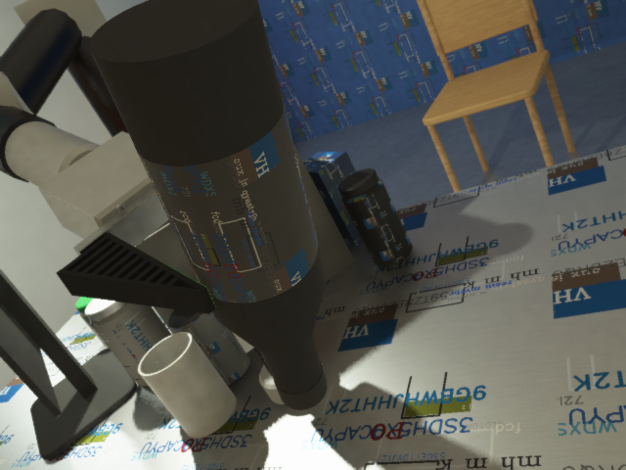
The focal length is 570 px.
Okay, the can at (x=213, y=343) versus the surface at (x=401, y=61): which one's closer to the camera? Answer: can at (x=213, y=343)
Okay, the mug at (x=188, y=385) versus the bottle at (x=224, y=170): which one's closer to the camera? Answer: bottle
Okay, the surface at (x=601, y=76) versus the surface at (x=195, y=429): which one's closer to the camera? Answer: surface at (x=195, y=429)
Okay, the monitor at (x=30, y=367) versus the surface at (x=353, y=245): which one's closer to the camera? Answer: monitor at (x=30, y=367)
